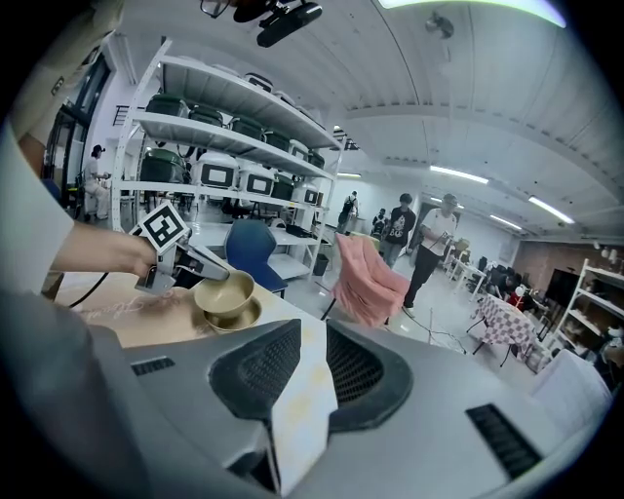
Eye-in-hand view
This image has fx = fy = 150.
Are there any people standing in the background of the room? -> Yes, there are people standing in the background.
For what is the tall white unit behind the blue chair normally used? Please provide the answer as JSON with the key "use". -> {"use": "storing items on shelves"}
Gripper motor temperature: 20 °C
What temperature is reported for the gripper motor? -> 20 °C
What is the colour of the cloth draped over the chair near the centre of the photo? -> Pink
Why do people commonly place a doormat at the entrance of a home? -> A doormat allows people to wipe dirt and moisture from their shoes before entering.
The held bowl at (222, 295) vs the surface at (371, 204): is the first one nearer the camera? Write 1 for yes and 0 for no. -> 1
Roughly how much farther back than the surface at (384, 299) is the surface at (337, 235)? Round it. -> The gap is 0.3 m.
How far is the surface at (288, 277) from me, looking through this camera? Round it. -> 1.8 m, roughly.
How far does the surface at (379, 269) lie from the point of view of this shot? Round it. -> It's roughly 1.5 m from the lens.
